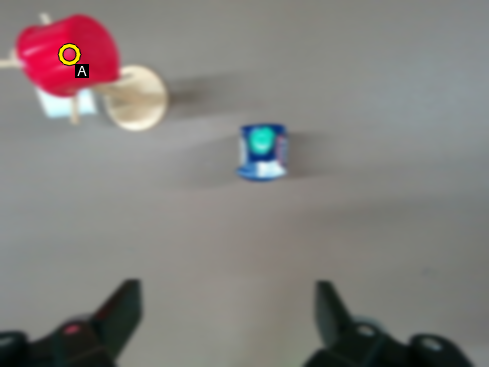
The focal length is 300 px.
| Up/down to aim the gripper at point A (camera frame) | up |
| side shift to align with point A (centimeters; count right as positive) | -16.0 |
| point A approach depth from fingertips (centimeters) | 13.4 |
